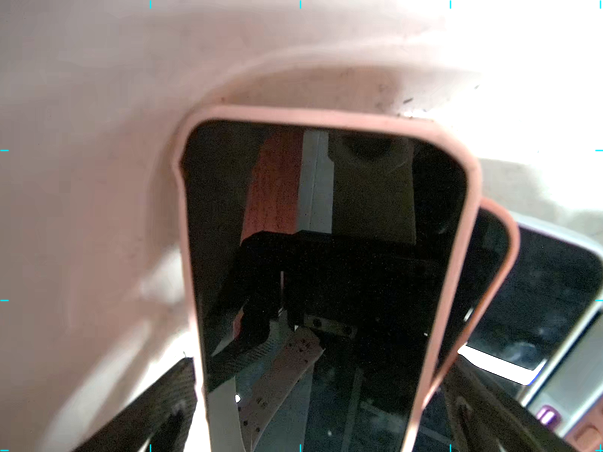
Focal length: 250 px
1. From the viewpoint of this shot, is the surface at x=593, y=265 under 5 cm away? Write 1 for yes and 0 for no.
0
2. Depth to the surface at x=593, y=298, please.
around 7.2 cm
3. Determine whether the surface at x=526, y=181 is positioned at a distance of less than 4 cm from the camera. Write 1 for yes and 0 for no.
0
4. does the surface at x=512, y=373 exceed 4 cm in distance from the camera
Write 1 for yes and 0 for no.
1
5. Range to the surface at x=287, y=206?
around 9.1 cm
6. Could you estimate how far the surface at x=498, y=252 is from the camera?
around 6.7 cm
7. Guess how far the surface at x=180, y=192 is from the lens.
around 7.3 cm
